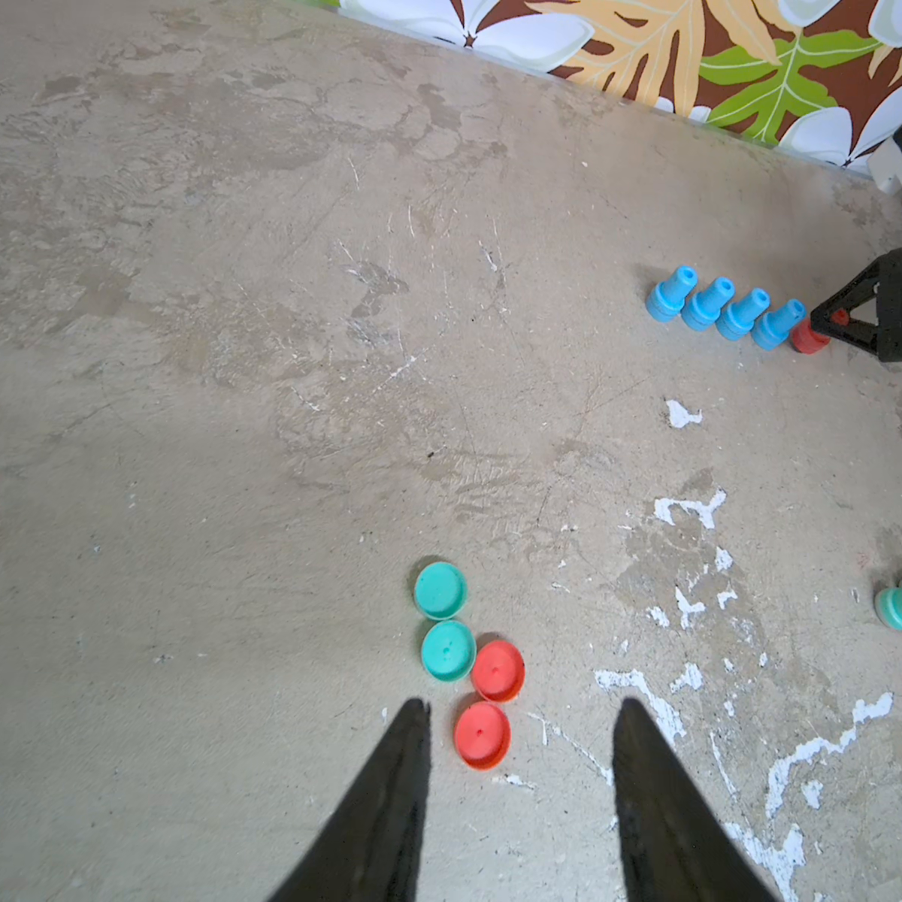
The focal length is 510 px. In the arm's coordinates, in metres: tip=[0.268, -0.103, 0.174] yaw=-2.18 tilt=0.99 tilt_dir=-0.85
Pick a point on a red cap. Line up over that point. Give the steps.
Red cap: at (500, 662)
Spot straight below the gripper: (403, 727)
Error right in the picture ≈ 0.044 m
Error up in the picture ≈ 0.027 m
Picture right, in the arm's axes = (cos(yaw), sin(yaw)) = (cos(-2.18), sin(-2.18)) = (-0.572, -0.820)
Picture up, in the arm's axes = (-sin(yaw), cos(yaw)) = (0.820, -0.572)
Move = error right × picture right + error up × picture up = 0.044 × (-0.572, -0.820) + 0.027 × (0.820, -0.572) = (-0.003, -0.052) m
New position = tip + move = (0.268, -0.103) + (-0.003, -0.052) = (0.265, -0.155) m
Length of the move = √((-0.003)² + (-0.052)²) = 0.052 m
Already lined up (within 0.02 m)? 0.052 ≥ 0.02, so no
